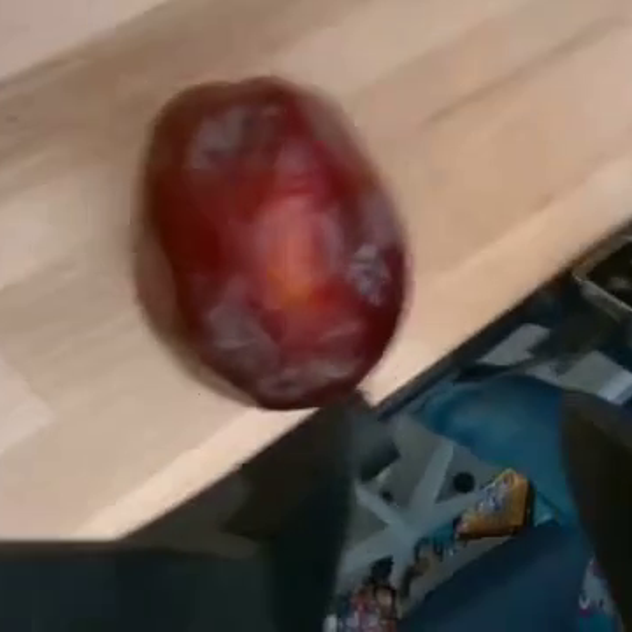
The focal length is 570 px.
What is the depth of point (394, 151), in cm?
21.7
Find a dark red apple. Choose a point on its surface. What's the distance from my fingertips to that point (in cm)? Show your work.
Where the fingertips would meet: at (454, 420), depth ≈ 11.0 cm
Dark red apple: at (274, 246), depth ≈ 12.7 cm
Ahead = object depth - fingertip depth = 12.7 - 11.0 = 1.7 cm
Right of the fingertips ≈ -3.8 cm
Down from the fingertips ≈ -3.6 cm
Straight-line distance = √(ahead² + right² + down²) = √(1.7² + (-3.8)² + (-3.6)²) = 5.5 cm
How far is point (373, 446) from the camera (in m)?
0.28
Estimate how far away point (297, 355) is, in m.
0.14
